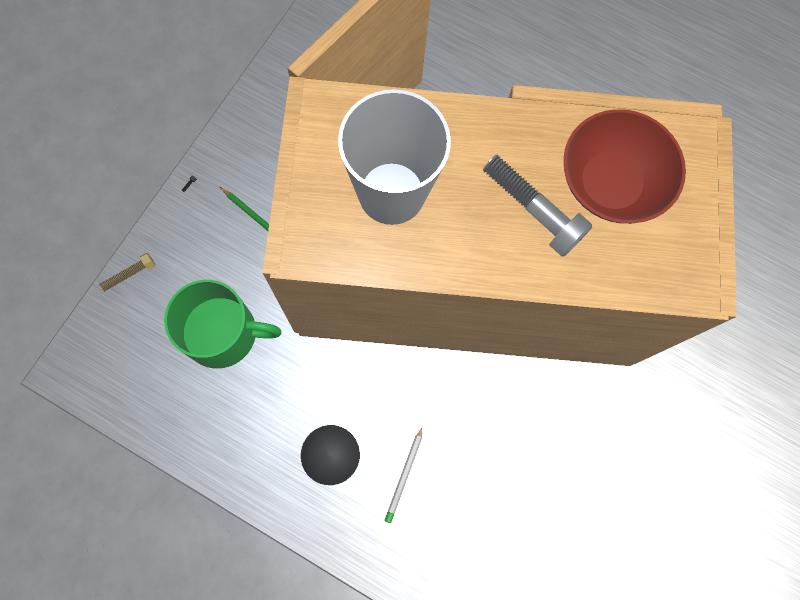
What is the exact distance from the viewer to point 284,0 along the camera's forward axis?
2.03 meters

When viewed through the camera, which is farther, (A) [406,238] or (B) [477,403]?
(B) [477,403]

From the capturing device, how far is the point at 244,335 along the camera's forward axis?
2.732ft

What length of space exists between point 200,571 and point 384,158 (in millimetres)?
1323

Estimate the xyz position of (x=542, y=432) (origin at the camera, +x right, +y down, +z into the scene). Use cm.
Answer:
(17.0, 15.8, 87.6)

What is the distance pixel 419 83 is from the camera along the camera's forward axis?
3.226 feet

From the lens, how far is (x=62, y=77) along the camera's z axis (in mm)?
1952

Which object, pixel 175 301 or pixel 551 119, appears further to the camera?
pixel 175 301

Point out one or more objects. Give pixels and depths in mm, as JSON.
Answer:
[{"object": "pencil", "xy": [403, 477], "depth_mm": 850}, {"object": "cup", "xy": [393, 152], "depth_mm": 651}]

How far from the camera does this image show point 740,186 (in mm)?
961

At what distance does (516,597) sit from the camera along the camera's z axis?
83.0cm

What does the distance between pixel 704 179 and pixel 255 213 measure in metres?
0.52

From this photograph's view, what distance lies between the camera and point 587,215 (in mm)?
667

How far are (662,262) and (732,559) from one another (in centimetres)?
41.0

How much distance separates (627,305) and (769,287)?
38.8 centimetres

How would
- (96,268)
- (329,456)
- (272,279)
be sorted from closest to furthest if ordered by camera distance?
(272,279) → (329,456) → (96,268)

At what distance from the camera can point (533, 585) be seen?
0.83 meters

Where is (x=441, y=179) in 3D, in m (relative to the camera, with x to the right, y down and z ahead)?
(0.038, -0.110, 0.671)
